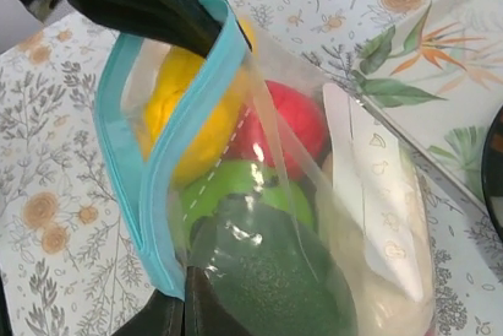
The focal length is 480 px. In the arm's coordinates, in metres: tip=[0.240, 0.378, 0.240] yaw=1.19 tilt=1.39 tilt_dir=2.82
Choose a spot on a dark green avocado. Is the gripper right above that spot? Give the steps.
Dark green avocado: at (280, 285)
Where the gripper would land: (185, 277)
Offset right in the image ≈ 0.025 m
Offset up in the image ≈ 0.008 m
Image right, in the arm's axes = (cos(yaw), sin(yaw)) = (cos(1.19), sin(1.19)) = (0.372, 0.928)
Image up, in the arm's axes = (-sin(yaw), cos(yaw)) = (-0.928, 0.372)
Move = offset right * image right + offset up * image up = 0.025 * (0.372, 0.928) + 0.008 * (-0.928, 0.372) = (0.002, 0.026) m
Goal = tip + move = (0.240, 0.378) + (0.002, 0.026) = (0.242, 0.404) m
Distance to move = sqrt(0.002^2 + 0.026^2) = 0.026 m
Lined up (within 0.02 m)? 0.026 >= 0.02, so no
